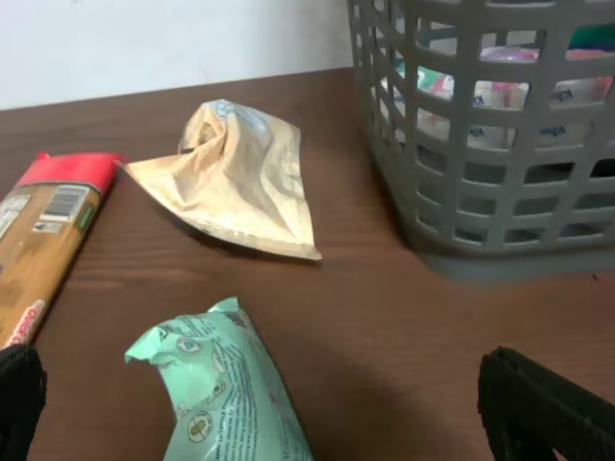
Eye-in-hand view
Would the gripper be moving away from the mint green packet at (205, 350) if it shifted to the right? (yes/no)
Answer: yes
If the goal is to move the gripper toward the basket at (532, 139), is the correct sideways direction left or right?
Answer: right
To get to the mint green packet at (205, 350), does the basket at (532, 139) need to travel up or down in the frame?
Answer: down
